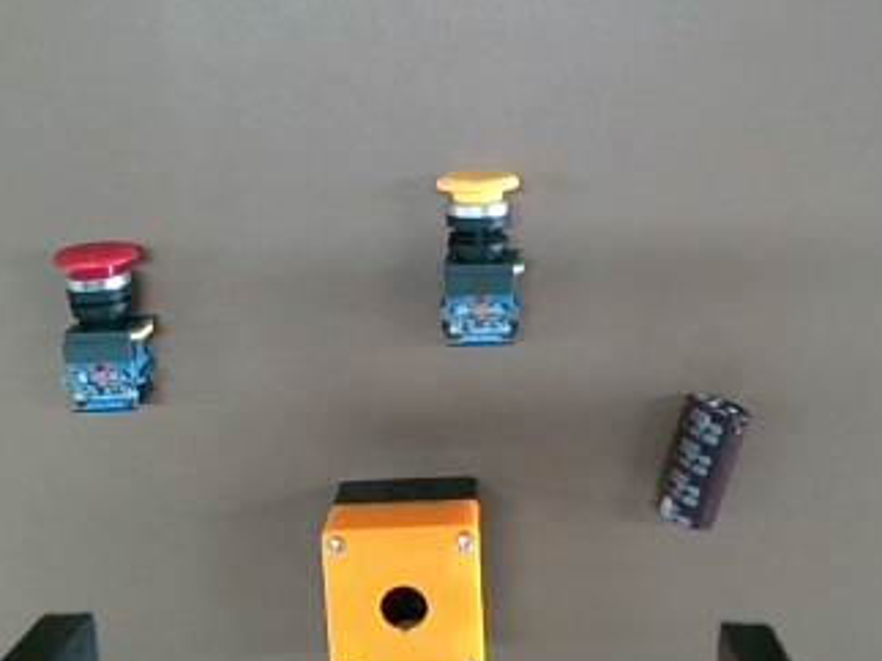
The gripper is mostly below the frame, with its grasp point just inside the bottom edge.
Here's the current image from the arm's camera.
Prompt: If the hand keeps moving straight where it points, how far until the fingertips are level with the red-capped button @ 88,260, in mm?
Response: 330 mm

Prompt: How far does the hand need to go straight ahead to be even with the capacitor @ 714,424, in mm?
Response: 340 mm

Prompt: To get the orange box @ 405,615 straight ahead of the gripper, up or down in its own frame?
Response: down

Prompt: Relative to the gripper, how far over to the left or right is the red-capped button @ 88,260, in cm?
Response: 17.0 cm left

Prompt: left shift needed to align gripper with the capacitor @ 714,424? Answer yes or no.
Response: no

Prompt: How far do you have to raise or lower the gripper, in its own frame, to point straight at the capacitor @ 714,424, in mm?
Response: 58 mm down

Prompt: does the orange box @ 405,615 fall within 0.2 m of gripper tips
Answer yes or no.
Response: no

